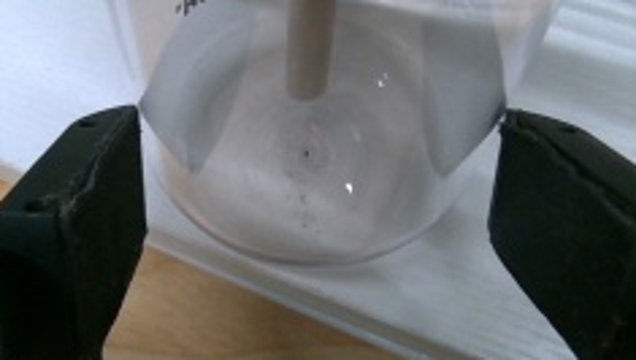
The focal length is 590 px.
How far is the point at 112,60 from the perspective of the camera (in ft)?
0.505

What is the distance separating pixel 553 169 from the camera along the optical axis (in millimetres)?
85

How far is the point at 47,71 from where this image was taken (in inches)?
5.93

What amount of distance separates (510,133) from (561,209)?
0.016 meters

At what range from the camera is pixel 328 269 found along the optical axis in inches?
4.40

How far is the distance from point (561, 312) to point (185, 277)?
8.3 centimetres

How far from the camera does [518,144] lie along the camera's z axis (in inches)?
3.66

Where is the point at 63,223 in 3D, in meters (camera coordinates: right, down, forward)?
(-0.029, 0.005, 0.066)

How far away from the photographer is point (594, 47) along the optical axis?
0.552 feet

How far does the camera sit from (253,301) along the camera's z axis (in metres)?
0.138

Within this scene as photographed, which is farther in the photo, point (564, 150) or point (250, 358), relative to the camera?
point (250, 358)

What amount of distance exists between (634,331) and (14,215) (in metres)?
0.074

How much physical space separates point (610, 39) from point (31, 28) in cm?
16.5

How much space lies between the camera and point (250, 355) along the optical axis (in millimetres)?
131

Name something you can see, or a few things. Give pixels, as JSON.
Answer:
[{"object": "thin rod", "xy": [312, 20]}, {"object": "clear plastic cup", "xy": [334, 117]}]

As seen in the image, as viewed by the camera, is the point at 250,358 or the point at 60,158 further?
the point at 250,358

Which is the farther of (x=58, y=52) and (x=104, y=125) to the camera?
(x=58, y=52)

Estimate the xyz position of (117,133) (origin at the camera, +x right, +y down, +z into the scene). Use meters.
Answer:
(-0.030, -0.007, 0.086)
